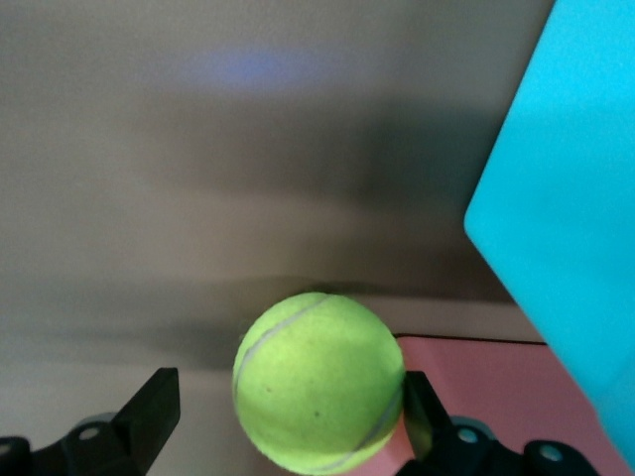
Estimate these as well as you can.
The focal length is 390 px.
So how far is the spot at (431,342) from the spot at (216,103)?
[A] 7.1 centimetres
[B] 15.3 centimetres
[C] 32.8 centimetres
[B] 15.3 centimetres
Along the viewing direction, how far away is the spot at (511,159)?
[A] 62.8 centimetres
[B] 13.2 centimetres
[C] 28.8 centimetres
[B] 13.2 centimetres
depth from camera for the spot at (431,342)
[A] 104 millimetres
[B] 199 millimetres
[B] 199 millimetres
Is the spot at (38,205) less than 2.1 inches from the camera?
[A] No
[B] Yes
[A] No
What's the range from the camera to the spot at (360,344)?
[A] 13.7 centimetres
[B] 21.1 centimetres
[A] 13.7 centimetres
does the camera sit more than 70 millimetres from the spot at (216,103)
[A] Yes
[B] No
[A] Yes
